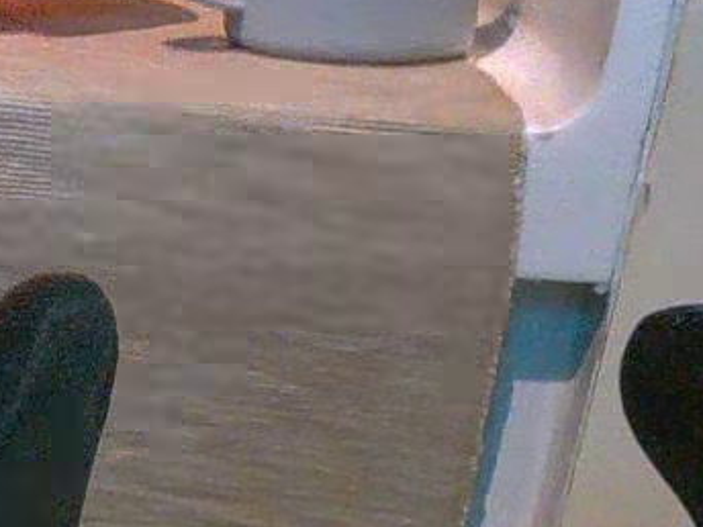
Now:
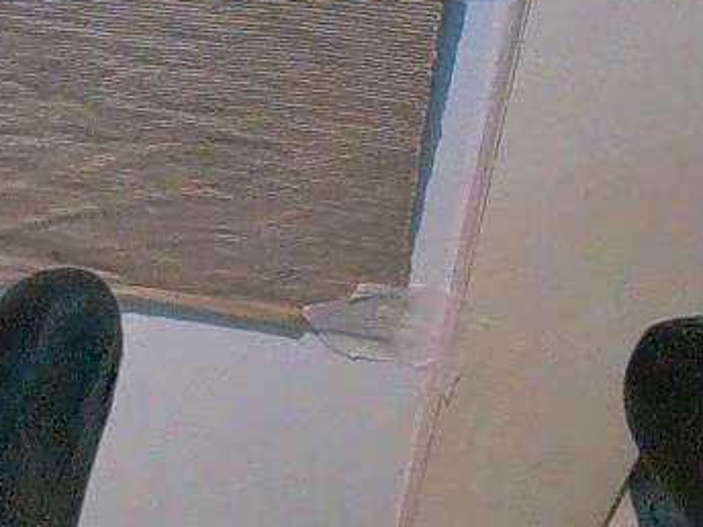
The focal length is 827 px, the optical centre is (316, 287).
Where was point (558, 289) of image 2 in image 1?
out of view
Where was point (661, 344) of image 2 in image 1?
on the gripper
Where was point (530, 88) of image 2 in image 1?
[592, 484]
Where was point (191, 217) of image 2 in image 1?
out of view
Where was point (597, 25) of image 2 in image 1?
hidden
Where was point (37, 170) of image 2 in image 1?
out of view
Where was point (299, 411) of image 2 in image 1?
out of view
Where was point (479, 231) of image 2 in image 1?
out of view
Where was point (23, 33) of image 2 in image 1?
out of view
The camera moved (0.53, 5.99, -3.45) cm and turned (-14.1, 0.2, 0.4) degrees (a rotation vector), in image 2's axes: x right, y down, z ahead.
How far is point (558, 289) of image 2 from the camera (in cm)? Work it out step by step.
In image 1: out of view, so can't triangulate
Depth ~ 31.7 cm
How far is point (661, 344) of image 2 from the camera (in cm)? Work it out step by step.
In image 1: it moves with the camera, so can't triangulate
Depth ~ 9.8 cm
